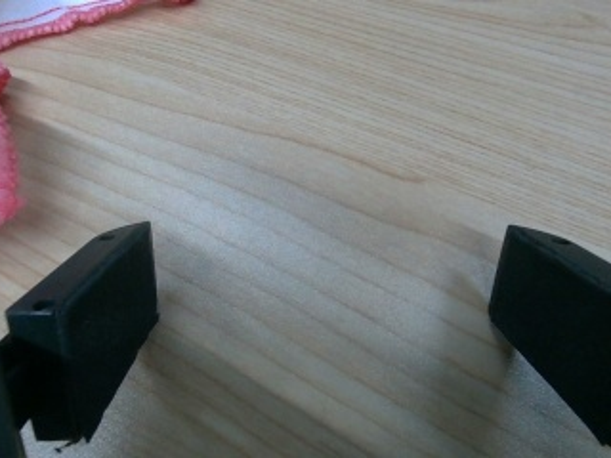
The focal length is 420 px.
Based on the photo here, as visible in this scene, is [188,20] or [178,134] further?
[188,20]

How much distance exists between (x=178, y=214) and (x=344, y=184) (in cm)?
4.7

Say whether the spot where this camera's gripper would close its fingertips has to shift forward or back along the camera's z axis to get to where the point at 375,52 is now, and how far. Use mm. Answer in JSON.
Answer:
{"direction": "forward", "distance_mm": 31}

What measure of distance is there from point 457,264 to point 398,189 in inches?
1.01

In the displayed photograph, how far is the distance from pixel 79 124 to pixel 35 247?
1.64 inches

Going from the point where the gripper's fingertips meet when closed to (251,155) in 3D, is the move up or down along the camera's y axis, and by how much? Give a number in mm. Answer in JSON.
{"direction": "up", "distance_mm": 28}

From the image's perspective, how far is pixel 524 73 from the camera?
0.142 meters

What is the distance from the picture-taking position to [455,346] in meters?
0.099

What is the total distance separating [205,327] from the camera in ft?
0.321

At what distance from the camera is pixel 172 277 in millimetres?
103

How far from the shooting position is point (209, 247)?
10.7cm

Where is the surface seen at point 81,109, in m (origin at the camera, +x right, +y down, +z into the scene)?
(-0.071, -0.038, 0.127)

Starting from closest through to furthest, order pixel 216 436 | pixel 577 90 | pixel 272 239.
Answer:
pixel 216 436 < pixel 272 239 < pixel 577 90

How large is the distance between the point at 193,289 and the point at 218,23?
0.100 metres

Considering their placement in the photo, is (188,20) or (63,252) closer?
(63,252)

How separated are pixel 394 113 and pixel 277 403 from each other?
0.091 meters

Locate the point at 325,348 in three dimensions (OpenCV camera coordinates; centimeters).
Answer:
(0.5, 2.8, 9.7)

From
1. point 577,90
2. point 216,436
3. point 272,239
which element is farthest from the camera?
point 577,90

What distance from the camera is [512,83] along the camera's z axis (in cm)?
13.9

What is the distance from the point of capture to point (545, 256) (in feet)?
0.249

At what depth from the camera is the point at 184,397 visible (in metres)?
0.090

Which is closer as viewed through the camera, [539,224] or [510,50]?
[539,224]

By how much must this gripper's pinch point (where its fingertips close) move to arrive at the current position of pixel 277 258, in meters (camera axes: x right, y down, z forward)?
(-0.010, 0.001, -0.006)

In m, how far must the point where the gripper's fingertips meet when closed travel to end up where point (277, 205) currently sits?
0.016

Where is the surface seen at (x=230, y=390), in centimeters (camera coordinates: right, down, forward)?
(-1.7, 3.6, 9.2)

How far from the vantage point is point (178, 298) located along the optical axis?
10.1 cm

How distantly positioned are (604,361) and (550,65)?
0.375 ft
